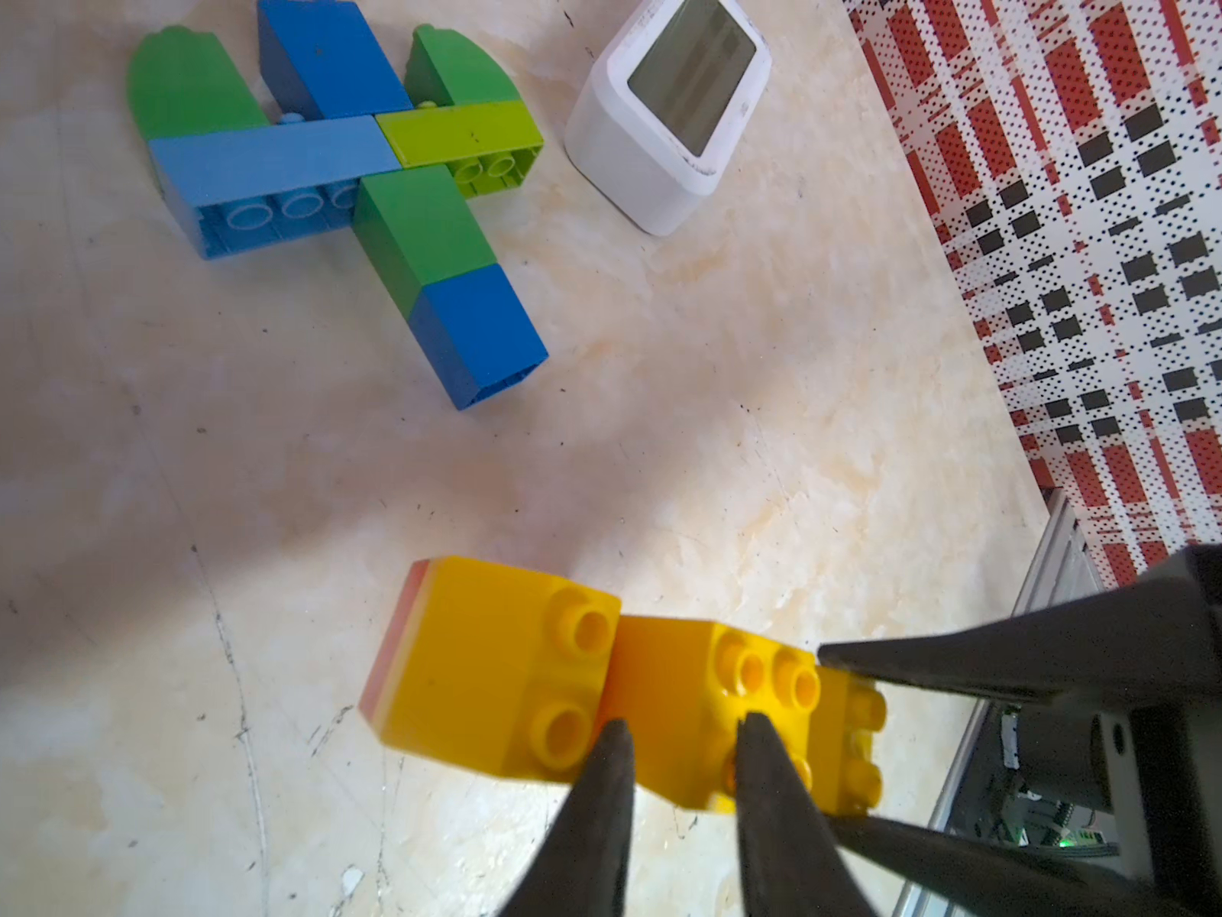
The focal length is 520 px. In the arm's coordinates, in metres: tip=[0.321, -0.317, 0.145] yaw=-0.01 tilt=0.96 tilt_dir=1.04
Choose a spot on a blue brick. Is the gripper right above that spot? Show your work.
Blue brick: pixel (471, 326)
Going straight down, the gripper lands at: (681, 744)
Offset right in the image ≈ -0.028 m
Offset up in the image ≈ 0.120 m
Image right, in the arm's axes = (cos(yaw), sin(yaw)) = (cos(-0.01), sin(-0.01)) = (1.000, -0.010)
Image up, in the arm's axes = (-sin(yaw), cos(yaw)) = (0.010, 1.000)
Move = offset right · image right + offset up · image up = -0.028 · (1.000, -0.010) + 0.120 · (0.010, 1.000) = (-0.027, 0.120) m
Target = tip + move = (0.321, -0.317) + (-0.027, 0.120) = (0.294, -0.197) m
Length of the move = √((-0.027)² + 0.120²) = 0.123 m
Lined up (within 0.02 m)? 0.123 ≥ 0.02, so no
